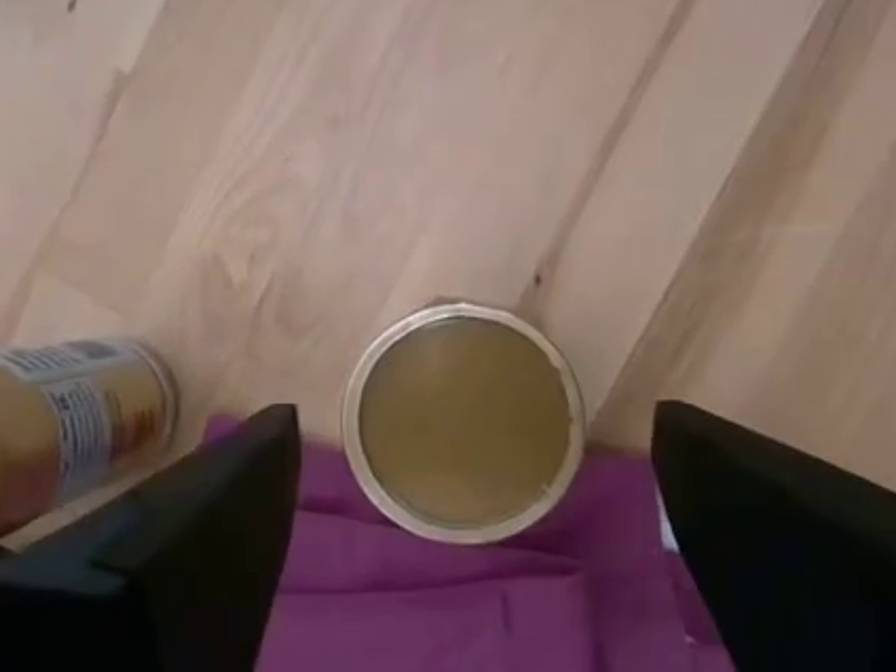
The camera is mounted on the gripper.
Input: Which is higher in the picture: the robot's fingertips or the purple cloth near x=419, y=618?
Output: the robot's fingertips
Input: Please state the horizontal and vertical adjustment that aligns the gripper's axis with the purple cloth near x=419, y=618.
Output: 0.4 centimeters to the left; 12.7 centimeters down
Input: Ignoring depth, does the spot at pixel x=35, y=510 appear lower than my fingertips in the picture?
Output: yes
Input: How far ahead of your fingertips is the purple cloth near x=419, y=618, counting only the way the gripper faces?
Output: 9.5 centimeters
